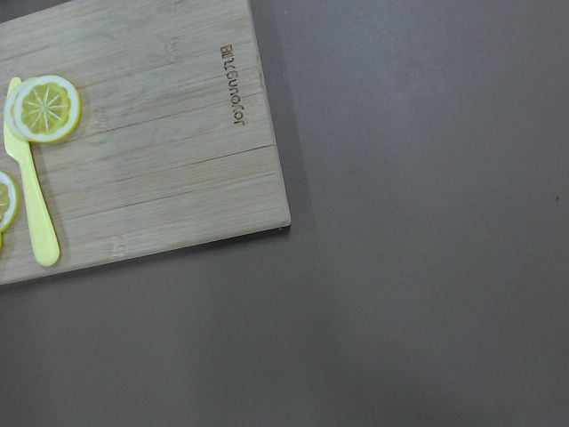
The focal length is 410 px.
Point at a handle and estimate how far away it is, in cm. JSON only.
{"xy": [42, 233], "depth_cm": 34.5}
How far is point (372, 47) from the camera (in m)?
0.341
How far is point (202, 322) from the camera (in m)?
0.342
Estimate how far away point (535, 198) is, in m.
0.309
